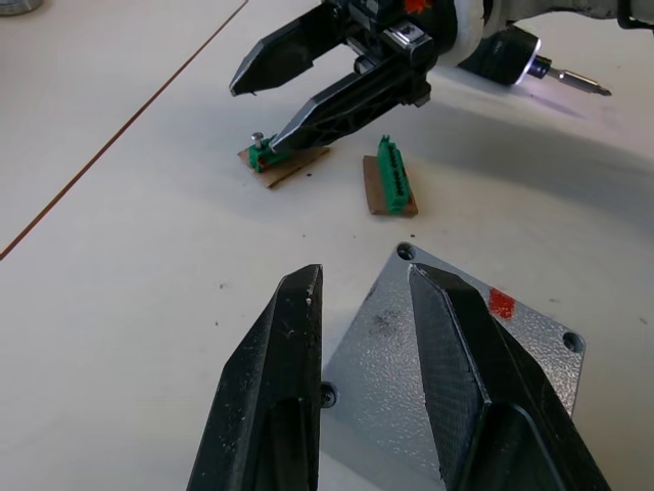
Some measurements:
Q1. What's the camera's distance to the electric screwdriver located at 506,56?
A1. 11.7 in

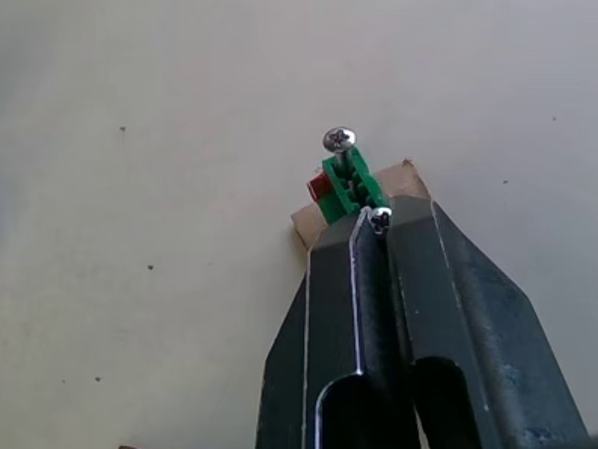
Q2. What's the camera's distance to pixel 36,332?
A2. 5.8 in

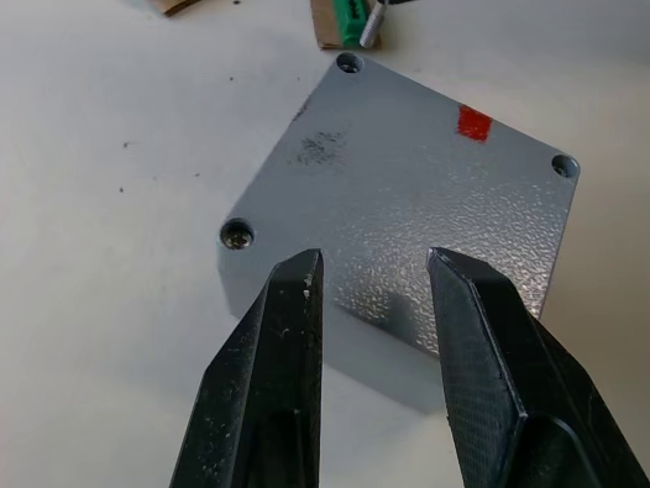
Q3. What's the camera's distance to the screw located at 371,26?
A3. 7.6 in

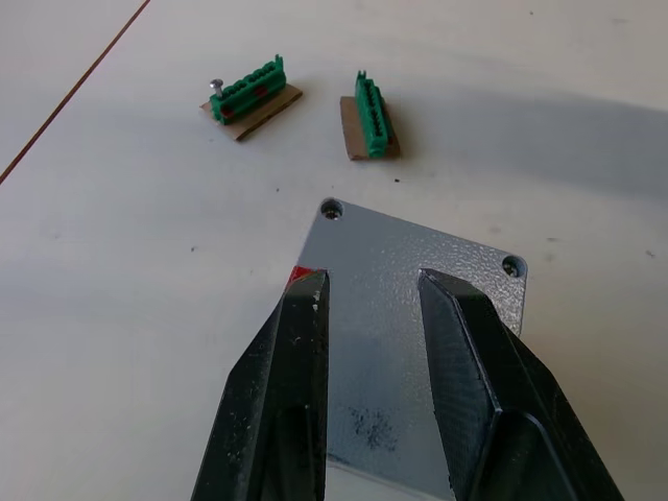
Q4. What's the camera's distance to the lid located at 376,251?
A4. 5.0 in

